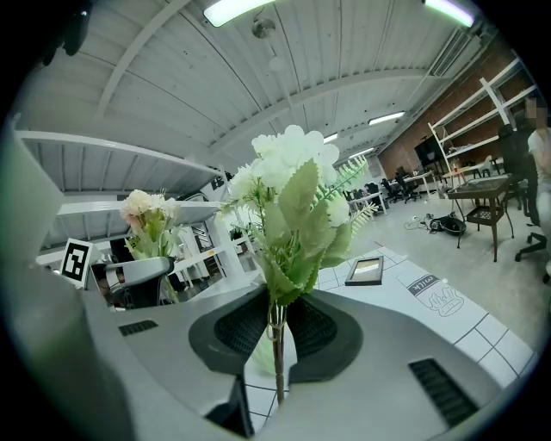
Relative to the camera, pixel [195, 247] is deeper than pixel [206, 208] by 2.2 metres.
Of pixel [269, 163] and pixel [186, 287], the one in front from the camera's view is pixel [269, 163].
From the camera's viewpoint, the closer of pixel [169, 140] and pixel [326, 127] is pixel [169, 140].
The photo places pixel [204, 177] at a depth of 1.4 metres.
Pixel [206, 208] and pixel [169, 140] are 1.5 metres apart.
